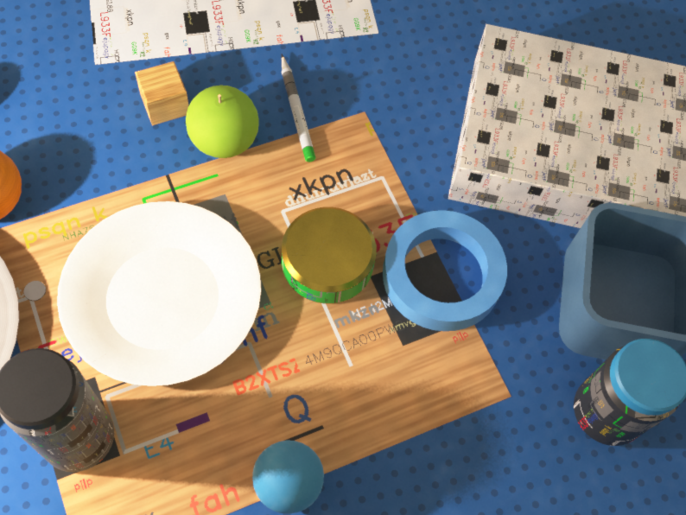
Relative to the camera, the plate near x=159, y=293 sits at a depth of 782 mm.
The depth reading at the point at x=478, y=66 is 846 mm.
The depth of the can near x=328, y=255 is 774 mm.
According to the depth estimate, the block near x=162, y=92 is 834 mm from the camera.
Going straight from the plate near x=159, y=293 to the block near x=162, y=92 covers 197 mm.
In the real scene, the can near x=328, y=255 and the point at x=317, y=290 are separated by 34 mm, point to point.
